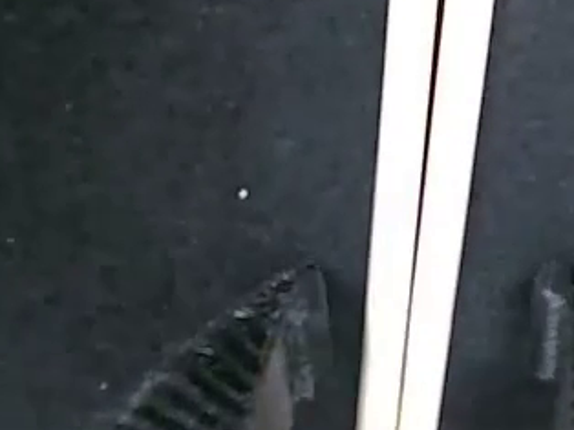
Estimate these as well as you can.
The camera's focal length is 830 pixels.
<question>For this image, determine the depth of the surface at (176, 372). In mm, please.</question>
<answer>Roughly 104mm</answer>
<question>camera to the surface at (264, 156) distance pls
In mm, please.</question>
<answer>Roughly 114mm</answer>
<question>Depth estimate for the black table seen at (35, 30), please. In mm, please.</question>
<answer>Roughly 111mm</answer>
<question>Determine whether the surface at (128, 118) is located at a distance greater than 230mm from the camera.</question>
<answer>Nope</answer>
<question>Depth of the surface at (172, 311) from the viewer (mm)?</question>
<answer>Roughly 125mm</answer>
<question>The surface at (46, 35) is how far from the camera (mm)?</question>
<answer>Roughly 111mm</answer>
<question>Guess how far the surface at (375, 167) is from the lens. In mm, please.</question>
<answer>Roughly 113mm</answer>
